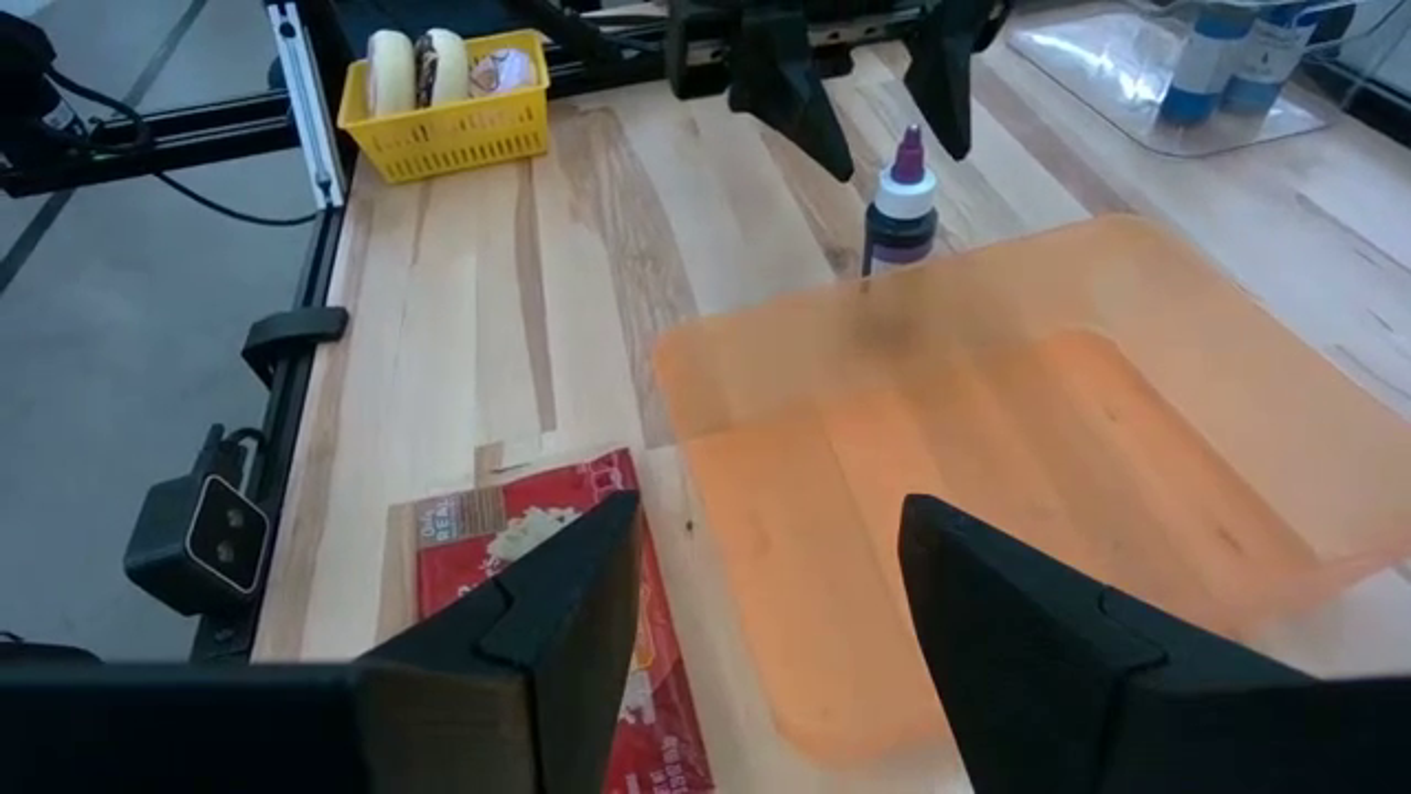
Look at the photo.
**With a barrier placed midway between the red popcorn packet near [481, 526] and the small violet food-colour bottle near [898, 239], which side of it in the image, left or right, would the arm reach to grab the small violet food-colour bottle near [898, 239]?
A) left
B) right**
B

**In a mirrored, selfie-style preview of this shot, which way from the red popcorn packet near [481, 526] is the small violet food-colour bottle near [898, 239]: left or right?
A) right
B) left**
B

